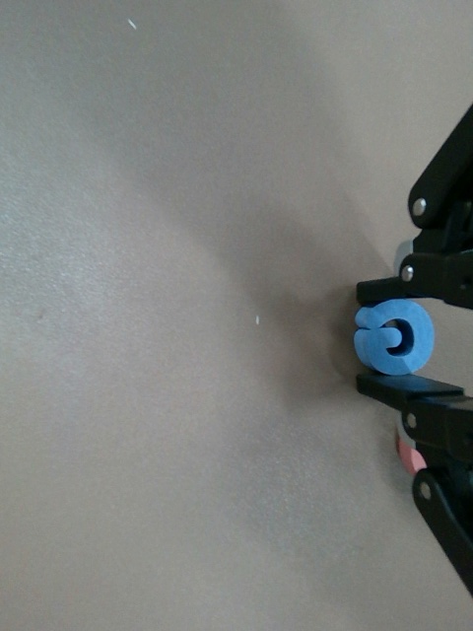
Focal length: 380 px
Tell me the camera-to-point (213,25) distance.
151 millimetres
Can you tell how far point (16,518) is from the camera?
135 millimetres
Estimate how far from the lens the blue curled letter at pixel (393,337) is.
144 millimetres
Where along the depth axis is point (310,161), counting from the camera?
156 millimetres
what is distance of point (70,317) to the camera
140 millimetres
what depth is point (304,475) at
153 millimetres
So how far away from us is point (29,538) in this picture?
136 millimetres
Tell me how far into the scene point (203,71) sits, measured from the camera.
149 millimetres
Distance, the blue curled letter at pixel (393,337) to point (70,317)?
121 millimetres
